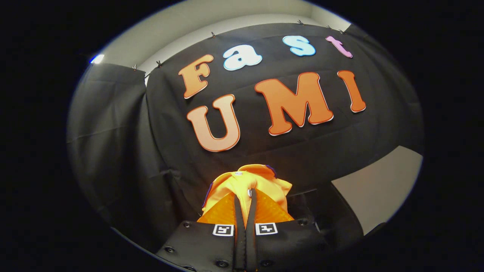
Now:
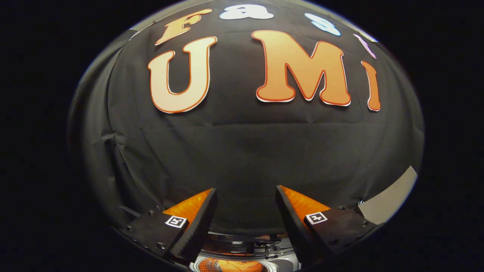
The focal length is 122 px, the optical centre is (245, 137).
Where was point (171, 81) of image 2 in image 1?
[212, 130]
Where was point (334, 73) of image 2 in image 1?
[315, 99]
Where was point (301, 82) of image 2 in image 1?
[293, 116]
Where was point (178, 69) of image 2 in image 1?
[214, 121]
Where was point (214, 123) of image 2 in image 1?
[249, 153]
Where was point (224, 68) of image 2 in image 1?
[245, 119]
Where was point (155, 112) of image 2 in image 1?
[203, 152]
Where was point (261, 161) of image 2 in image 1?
[282, 170]
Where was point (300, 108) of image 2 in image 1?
[298, 133]
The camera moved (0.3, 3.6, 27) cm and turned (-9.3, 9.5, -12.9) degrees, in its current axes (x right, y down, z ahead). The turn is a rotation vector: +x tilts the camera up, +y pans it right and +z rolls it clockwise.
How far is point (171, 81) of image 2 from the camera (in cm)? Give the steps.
In image 1: (212, 130)
Lens distortion: too large to triangulate
Estimated depth ~ 34.6 cm
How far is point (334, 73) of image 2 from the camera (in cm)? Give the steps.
In image 1: (315, 99)
Lens distortion: too large to triangulate
Estimated depth ~ 29.6 cm
